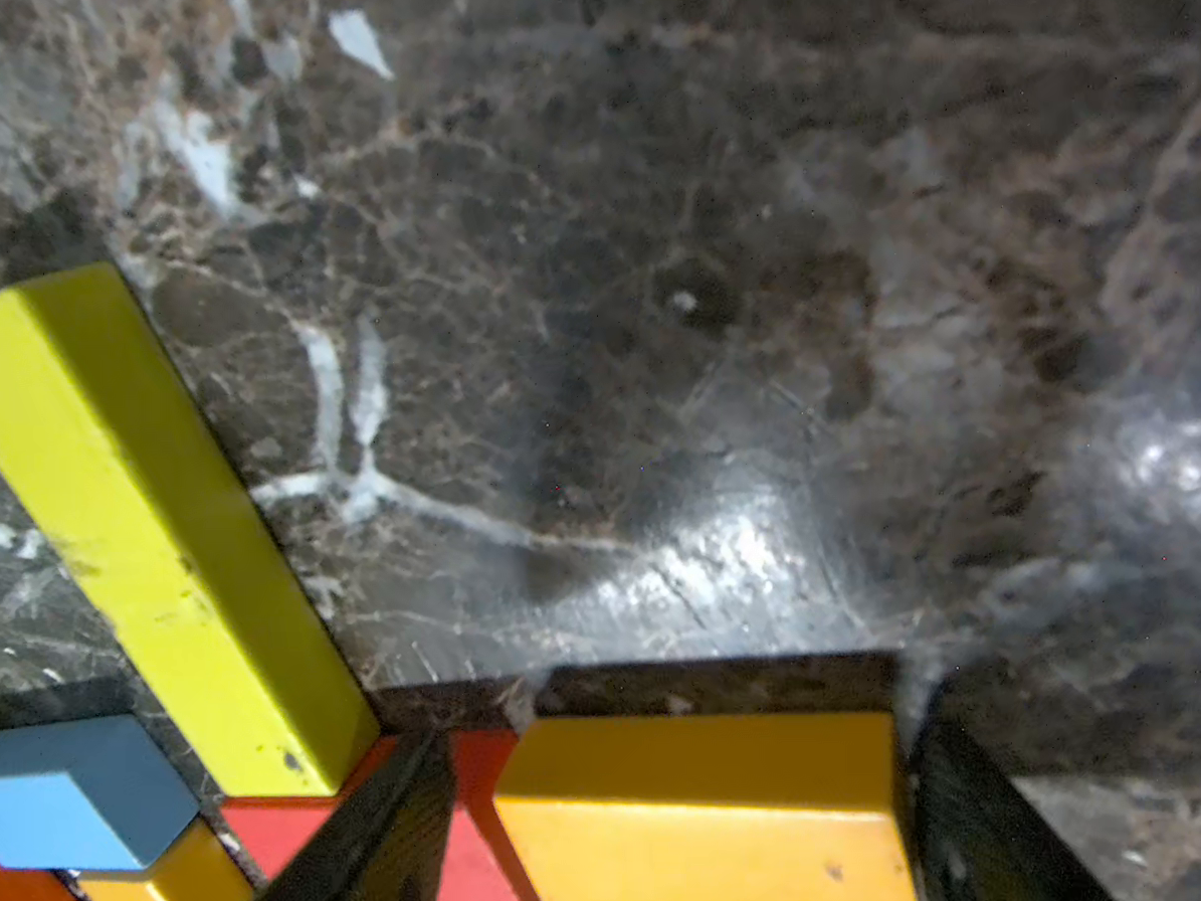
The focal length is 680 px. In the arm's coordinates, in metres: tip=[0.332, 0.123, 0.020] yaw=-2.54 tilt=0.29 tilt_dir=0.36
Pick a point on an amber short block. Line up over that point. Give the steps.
Amber short block: pixel (703, 815)
Where the gripper would land: (681, 750)
Gap right in the image ≈ 0.004 m
Gap up in the image ≈ -0.004 m
Image right, in the arm's axes = (cos(yaw), sin(yaw)) = (cos(-2.54), sin(-2.54)) = (-0.824, -0.566)
Image up, in the arm's axes = (-sin(yaw), cos(yaw)) = (0.566, -0.824)
Move = gap right · image right + gap up · image up = 0.004 · (-0.824, -0.566) + (-0.004) · (0.566, -0.824) = (-0.006, 0.001) m
Target = tip + move = (0.332, 0.123) + (-0.006, 0.001) = (0.326, 0.124) m
Distance to move = √((-0.006)² + 0.001²) = 0.006 m
Lined up before the move (within 0.02 m)? 0.006 < 0.02, so yes
